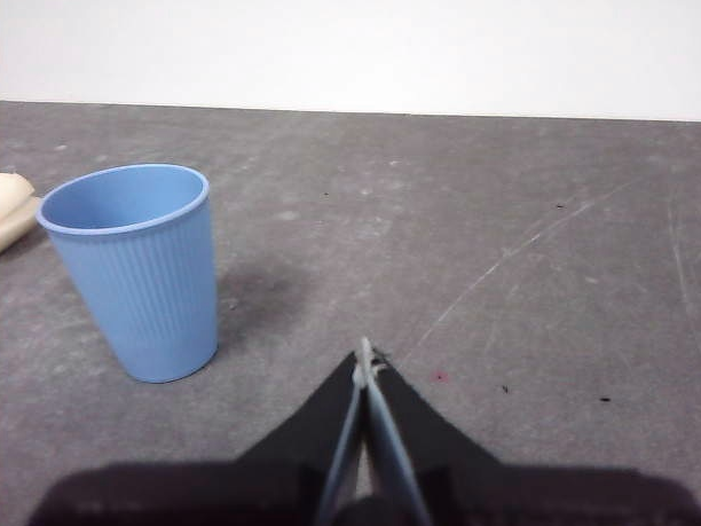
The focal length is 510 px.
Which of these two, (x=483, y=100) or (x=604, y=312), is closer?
(x=604, y=312)

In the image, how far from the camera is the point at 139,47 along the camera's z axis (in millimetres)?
751

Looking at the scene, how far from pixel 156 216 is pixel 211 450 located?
0.15 metres

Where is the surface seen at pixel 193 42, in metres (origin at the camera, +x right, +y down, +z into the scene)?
(-0.220, -0.308, 0.733)

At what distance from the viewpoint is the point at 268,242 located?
17.38 inches

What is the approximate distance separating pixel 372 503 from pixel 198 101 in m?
0.78

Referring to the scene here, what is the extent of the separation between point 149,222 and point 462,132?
0.50m

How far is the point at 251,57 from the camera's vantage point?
72.8cm

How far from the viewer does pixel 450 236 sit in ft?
1.43

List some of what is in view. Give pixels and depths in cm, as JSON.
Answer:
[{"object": "cup", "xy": [133, 267], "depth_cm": 25.3}]

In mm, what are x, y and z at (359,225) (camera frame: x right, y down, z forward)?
(8, -34, 461)

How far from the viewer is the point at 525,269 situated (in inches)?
15.26

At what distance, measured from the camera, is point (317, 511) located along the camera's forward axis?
72 mm

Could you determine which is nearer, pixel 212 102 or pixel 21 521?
pixel 21 521

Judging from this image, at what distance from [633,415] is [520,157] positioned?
0.37 m

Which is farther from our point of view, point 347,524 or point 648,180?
point 648,180

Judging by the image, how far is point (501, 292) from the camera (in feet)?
1.20

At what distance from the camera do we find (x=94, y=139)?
0.68m
